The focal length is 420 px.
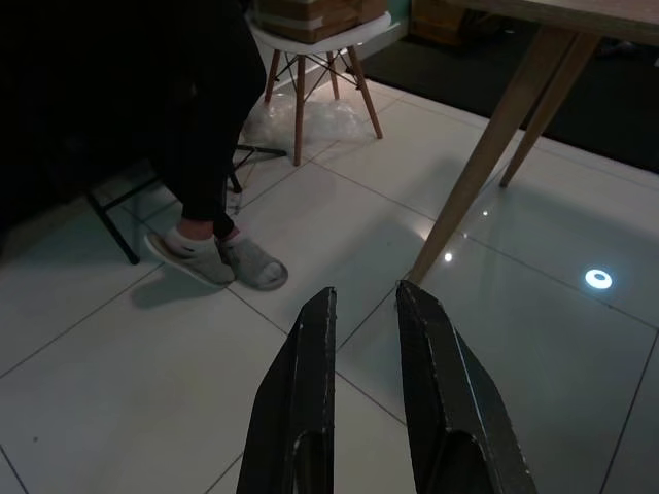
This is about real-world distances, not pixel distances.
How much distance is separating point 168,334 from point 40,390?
0.256 metres

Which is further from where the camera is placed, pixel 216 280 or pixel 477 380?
pixel 216 280

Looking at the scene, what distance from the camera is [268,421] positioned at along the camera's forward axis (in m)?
0.071

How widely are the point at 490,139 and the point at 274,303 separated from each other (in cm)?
57.7

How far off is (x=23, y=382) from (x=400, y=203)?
972mm

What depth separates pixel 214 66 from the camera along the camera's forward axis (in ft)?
2.485

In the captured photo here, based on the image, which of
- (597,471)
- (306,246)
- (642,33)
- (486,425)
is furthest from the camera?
(306,246)

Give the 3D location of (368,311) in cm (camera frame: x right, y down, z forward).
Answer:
(8.3, 14.8, 95.9)

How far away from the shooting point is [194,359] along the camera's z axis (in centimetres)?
87.7

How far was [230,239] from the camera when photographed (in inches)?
39.21

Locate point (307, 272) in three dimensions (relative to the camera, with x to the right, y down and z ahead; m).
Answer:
(-0.060, 0.063, 1.031)

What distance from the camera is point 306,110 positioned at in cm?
144.0

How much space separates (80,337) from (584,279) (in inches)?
46.18

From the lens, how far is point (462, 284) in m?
1.008

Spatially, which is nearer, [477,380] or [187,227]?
[477,380]

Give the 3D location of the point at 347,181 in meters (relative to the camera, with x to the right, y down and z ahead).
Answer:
(0.046, -0.193, 1.249)

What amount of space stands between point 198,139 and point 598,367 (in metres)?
0.941

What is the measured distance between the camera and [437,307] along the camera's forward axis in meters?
0.090

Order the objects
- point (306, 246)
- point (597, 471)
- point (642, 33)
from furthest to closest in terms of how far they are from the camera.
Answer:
point (306, 246) → point (597, 471) → point (642, 33)

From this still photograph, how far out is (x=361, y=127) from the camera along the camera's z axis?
142.1cm

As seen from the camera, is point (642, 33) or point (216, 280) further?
point (216, 280)

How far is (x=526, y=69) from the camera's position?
1.963 ft

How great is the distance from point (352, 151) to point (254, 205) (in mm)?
376
